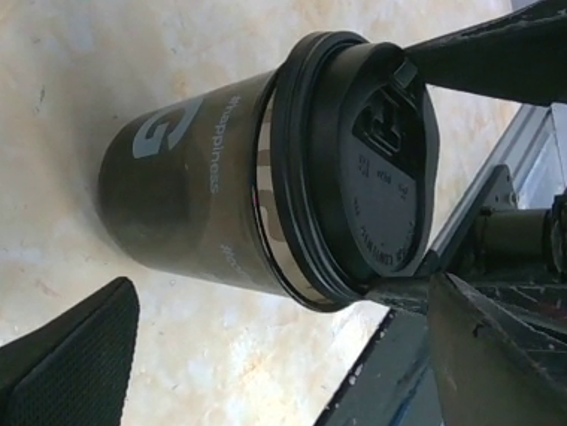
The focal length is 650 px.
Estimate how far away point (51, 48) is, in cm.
24.2
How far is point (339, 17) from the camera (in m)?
0.410
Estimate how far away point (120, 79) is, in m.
0.268
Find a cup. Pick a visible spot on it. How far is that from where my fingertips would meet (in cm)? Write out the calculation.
Where the fingertips would meet: at (282, 290), depth ~ 14.9 cm
Cup: at (264, 190), depth ~ 18.8 cm
Forward = object depth - fingertip depth = 18.8 - 14.9 = 3.9 cm
Right of the fingertips ~ -0.5 cm
Down from the fingertips ~ -2.4 cm
Straight-line distance = sqrt(forward**2 + right**2 + down**2) = sqrt(3.9**2 + (-0.5)**2 + (-2.4)**2) = 4.6 cm
